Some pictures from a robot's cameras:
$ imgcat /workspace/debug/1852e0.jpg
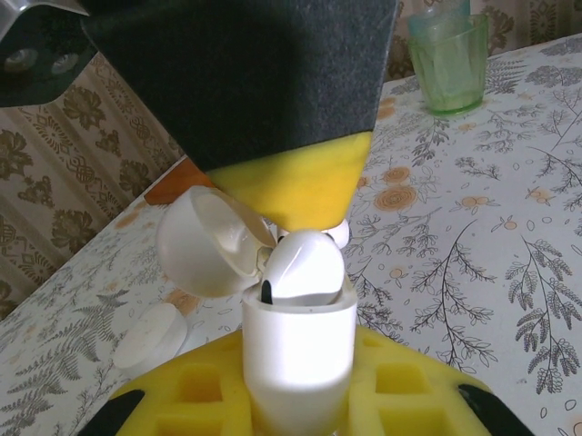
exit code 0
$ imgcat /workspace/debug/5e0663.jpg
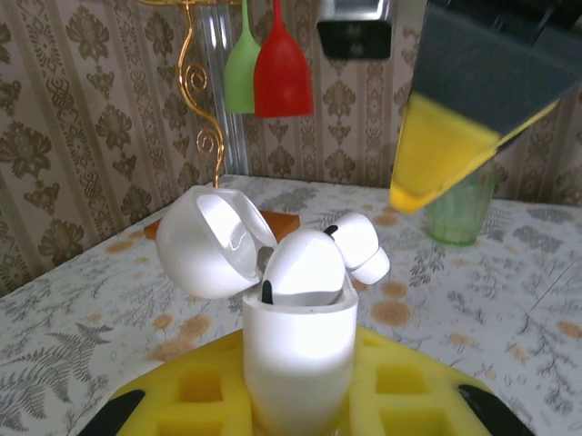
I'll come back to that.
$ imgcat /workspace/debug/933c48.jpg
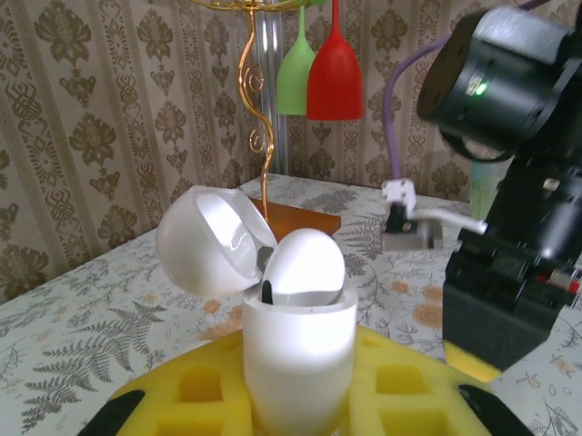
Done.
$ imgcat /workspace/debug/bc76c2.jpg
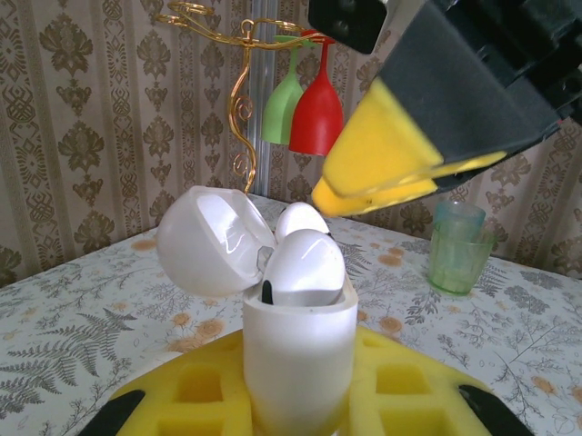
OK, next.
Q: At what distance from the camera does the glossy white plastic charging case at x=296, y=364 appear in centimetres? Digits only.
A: 5.7
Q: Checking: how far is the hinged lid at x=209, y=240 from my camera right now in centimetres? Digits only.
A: 5.5
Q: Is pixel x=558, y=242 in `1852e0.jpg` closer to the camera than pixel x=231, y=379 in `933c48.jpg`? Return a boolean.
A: False
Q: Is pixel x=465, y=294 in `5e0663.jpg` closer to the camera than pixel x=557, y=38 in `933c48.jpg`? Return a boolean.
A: False
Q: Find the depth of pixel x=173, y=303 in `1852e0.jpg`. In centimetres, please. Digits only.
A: 33.1
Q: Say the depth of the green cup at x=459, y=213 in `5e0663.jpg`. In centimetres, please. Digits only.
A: 44.6
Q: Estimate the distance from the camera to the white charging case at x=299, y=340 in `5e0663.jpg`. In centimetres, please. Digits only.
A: 5.6
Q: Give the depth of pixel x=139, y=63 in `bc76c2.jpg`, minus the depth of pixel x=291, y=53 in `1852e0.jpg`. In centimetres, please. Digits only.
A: 50.2
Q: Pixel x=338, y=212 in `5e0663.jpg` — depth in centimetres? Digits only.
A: 59.4
